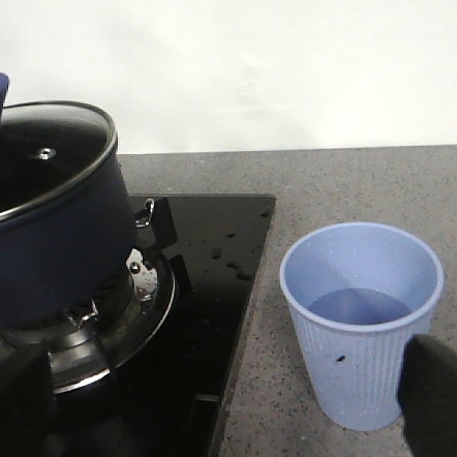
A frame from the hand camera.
[INFO] the pot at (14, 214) left or right of hand: left
